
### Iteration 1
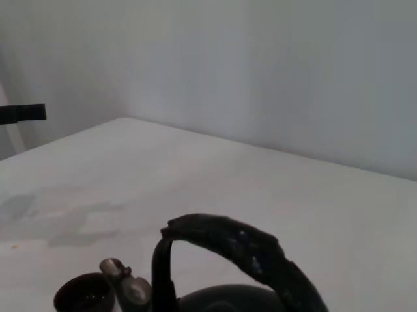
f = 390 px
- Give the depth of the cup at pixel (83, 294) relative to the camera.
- 36.5 centimetres
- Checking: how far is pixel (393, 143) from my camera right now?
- 52.7 centimetres
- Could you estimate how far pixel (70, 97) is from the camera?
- 116.6 centimetres

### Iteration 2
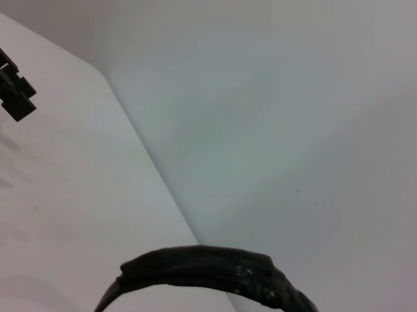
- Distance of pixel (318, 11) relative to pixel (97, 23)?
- 50.3 centimetres

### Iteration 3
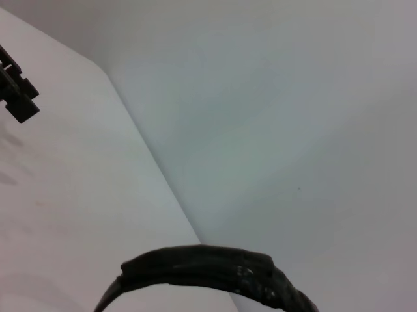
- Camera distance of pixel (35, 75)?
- 57.1 centimetres
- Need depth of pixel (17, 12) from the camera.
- 106.8 centimetres
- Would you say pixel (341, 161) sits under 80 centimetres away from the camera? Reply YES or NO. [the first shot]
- YES

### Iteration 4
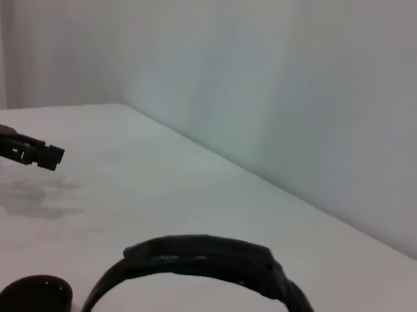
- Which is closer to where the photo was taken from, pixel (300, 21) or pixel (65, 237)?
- Pixel (65, 237)
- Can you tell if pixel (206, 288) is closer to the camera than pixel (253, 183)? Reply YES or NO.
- YES
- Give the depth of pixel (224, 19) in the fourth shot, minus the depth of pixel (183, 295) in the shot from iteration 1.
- 26.2 centimetres
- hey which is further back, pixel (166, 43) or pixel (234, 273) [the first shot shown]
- Pixel (166, 43)
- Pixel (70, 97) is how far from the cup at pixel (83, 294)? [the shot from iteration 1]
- 90.6 centimetres
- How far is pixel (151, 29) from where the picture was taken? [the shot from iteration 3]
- 76.2 centimetres
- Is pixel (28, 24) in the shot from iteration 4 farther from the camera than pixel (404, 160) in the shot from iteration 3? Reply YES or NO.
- YES
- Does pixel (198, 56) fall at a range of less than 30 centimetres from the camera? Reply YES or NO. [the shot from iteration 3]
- NO
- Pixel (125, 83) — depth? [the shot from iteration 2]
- 76.9 centimetres
